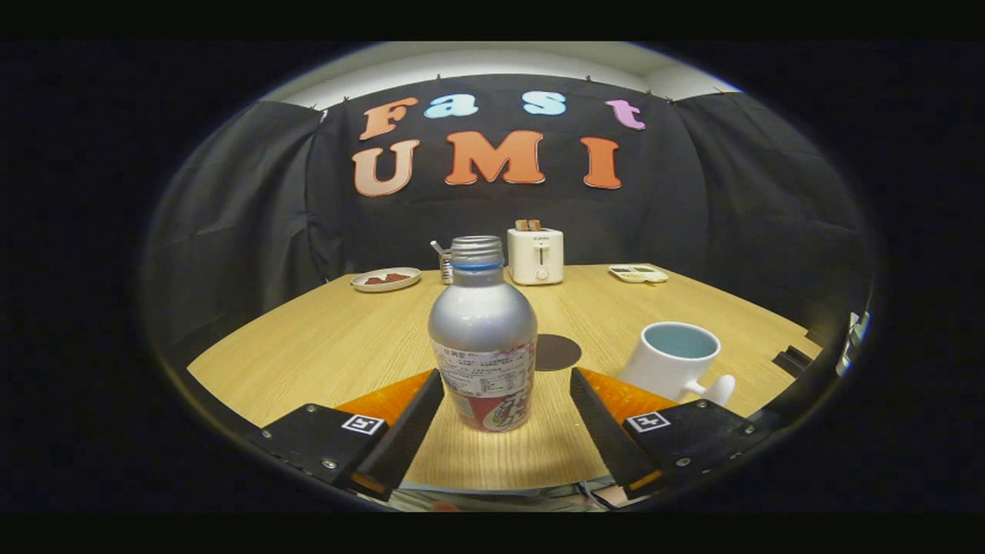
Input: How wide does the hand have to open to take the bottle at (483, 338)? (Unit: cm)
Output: I'd say 6.1 cm.
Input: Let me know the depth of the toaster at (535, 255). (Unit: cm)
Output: Estimated at 57.1 cm.
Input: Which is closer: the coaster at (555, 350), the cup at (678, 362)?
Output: The cup is the nearer one.
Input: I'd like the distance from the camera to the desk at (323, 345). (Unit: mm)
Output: The depth is 302 mm.
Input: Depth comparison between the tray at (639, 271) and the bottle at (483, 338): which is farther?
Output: My answer is the tray.
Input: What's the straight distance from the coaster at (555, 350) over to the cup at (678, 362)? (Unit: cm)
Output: Straight line: 18.2 cm.
